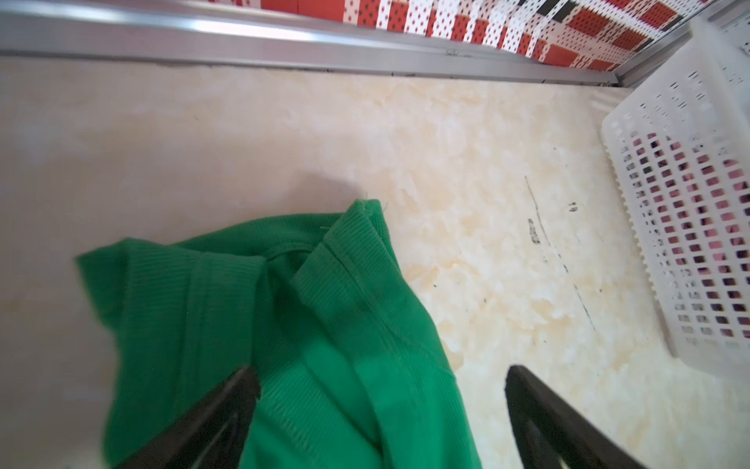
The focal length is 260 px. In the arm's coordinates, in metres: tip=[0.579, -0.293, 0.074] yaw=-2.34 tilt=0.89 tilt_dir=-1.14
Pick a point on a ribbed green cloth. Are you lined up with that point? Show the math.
Ribbed green cloth: at (329, 354)
Spot straight below the gripper: (346, 372)
Gap right in the picture ≈ -0.008 m
Gap up in the picture ≈ 0.008 m
Picture right, in the arm's axes = (cos(yaw), sin(yaw)) = (cos(-2.34), sin(-2.34)) = (-0.696, -0.718)
Picture up, in the arm's axes = (-sin(yaw), cos(yaw)) = (0.718, -0.696)
Move = gap right · picture right + gap up · picture up = -0.008 · (-0.696, -0.718) + 0.008 · (0.718, -0.696) = (0.011, 0.000) m
Target = tip + move = (0.579, -0.293) + (0.011, 0.000) = (0.590, -0.293) m
Distance to move = √(0.011² + 0.000²) = 0.011 m
Lined up (within 0.02 m)? 0.011 < 0.02, so yes
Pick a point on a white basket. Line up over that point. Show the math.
White basket: at (675, 132)
Spot straight below the gripper: (346, 372)
Gap right in the picture ≈ 0.313 m
Gap up in the picture ≈ 0.187 m
Picture right, in the arm's axes = (cos(yaw), sin(yaw)) = (cos(-2.34), sin(-2.34)) = (-0.696, -0.718)
Picture up, in the arm's axes = (-sin(yaw), cos(yaw)) = (0.718, -0.696)
Move = gap right · picture right + gap up · picture up = 0.313 · (-0.696, -0.718) + 0.187 · (0.718, -0.696) = (-0.084, -0.355) m
Target = tip + move = (0.579, -0.293) + (-0.084, -0.355) = (0.495, -0.648) m
Distance to move = √((-0.084)² + (-0.355)²) = 0.365 m
Lined up to begin with (within 0.02 m)? 0.365 ≥ 0.02, so no
